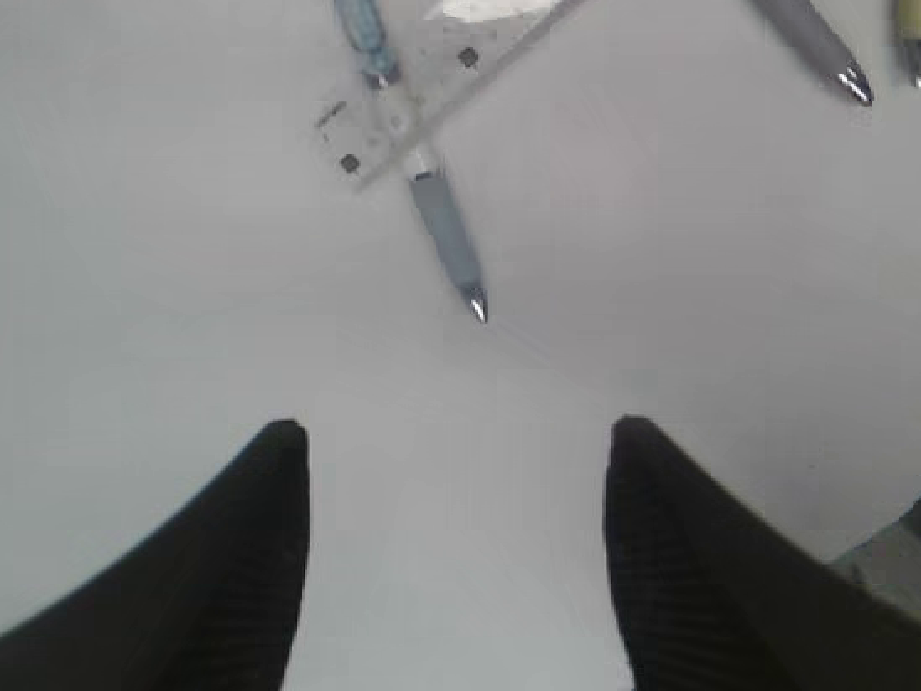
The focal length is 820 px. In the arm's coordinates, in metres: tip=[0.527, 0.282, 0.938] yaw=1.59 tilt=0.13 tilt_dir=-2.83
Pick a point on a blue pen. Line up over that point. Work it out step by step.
Blue pen: at (447, 220)
Where the gripper would land: (472, 241)
Gap right in the image ≈ -0.008 m
Gap up in the image ≈ 0.007 m
Image right, in the arm's axes = (cos(yaw), sin(yaw)) = (cos(1.59), sin(1.59)) = (-0.019, 1.000)
Image up, in the arm's axes = (-sin(yaw), cos(yaw)) = (-1.000, -0.019)
Move = gap right × image right + gap up × image up = -0.008 × (-0.019, 1.000) + 0.007 × (-1.000, -0.019) = (-0.007, -0.008) m
Goal = tip + move = (0.527, 0.282) + (-0.007, -0.008) = (0.520, 0.274) m
Distance to move = √((-0.007)² + (-0.008)²) = 0.011 m
Lined up already (within 0.02 m)? 0.011 < 0.02, so yes
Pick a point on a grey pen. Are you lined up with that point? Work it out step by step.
Grey pen: at (779, 0)
Where the gripper would land: (472, 241)
Gap right in the image ≈ 0.092 m
Gap up in the image ≈ 0.076 m
Image right, in the arm's axes = (cos(yaw), sin(yaw)) = (cos(1.59), sin(1.59)) = (-0.019, 1.000)
Image up, in the arm's axes = (-sin(yaw), cos(yaw)) = (-1.000, -0.019)
Move = gap right × image right + gap up × image up = 0.092 × (-0.019, 1.000) + 0.076 × (-1.000, -0.019) = (-0.078, 0.091) m
Goal = tip + move = (0.527, 0.282) + (-0.078, 0.091) = (0.449, 0.373) m
Distance to move = √((-0.078)² + 0.091²) = 0.120 m
Lined up (within 0.02 m)? 0.120 ≥ 0.02, so no
